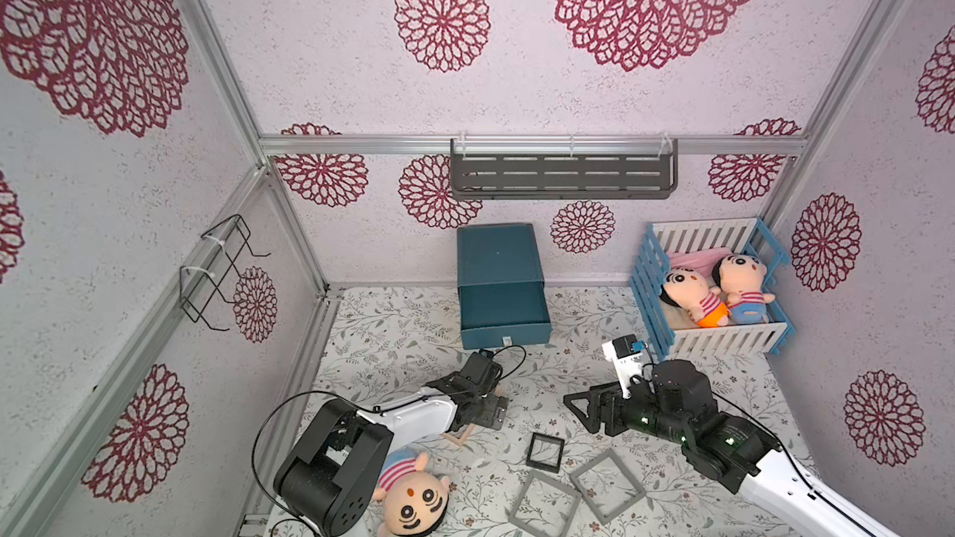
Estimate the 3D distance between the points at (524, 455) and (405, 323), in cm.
47.9
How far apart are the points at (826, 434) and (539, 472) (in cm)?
62.7
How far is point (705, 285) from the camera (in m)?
1.050
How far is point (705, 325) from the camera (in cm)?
103.9
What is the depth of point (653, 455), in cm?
92.1
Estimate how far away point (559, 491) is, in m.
0.872
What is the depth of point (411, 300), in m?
1.208
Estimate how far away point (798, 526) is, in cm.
49.2
